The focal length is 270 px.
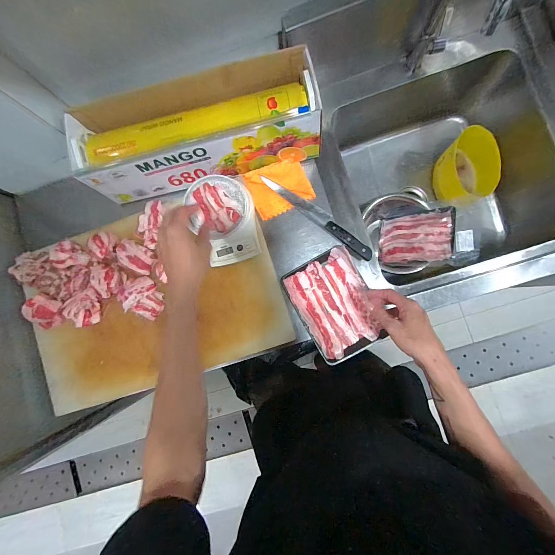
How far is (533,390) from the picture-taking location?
1254 millimetres

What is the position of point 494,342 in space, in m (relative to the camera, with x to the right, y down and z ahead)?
(1.060, 0.317, 1.281)

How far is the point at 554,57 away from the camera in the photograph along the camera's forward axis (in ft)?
2.10

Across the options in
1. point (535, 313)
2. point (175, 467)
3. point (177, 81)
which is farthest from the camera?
point (535, 313)

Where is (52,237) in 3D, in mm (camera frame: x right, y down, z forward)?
(-624, -110, 756)

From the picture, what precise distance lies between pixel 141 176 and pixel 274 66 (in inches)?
14.00

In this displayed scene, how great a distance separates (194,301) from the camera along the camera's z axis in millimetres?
423

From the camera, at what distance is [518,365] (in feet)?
4.17

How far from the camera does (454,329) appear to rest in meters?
1.33

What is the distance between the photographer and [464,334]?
4.194 feet

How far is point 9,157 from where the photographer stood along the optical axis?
0.62m

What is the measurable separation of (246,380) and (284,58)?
2.774 feet

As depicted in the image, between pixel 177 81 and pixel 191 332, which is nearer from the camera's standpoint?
pixel 191 332

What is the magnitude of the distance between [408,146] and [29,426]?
1.30 metres

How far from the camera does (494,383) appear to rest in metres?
1.27

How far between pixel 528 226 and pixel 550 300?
2.492ft

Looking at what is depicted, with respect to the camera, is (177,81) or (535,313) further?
(535,313)

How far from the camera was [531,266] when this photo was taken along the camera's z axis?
2.075 ft

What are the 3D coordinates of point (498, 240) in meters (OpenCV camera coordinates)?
(0.730, -0.122, 0.873)

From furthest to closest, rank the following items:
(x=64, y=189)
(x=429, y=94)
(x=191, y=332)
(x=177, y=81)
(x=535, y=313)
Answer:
(x=535, y=313), (x=429, y=94), (x=64, y=189), (x=177, y=81), (x=191, y=332)

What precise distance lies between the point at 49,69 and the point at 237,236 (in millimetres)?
517

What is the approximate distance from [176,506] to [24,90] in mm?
782

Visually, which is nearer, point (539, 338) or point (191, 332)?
point (191, 332)
